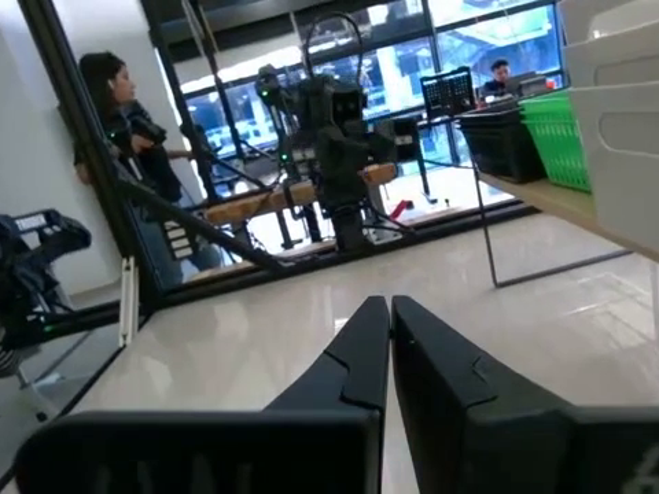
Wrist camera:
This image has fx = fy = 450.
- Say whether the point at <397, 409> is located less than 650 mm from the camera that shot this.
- yep
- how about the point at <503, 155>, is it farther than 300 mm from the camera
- yep
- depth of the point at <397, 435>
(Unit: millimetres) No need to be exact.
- 335 mm
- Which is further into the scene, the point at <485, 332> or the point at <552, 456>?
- the point at <485, 332>
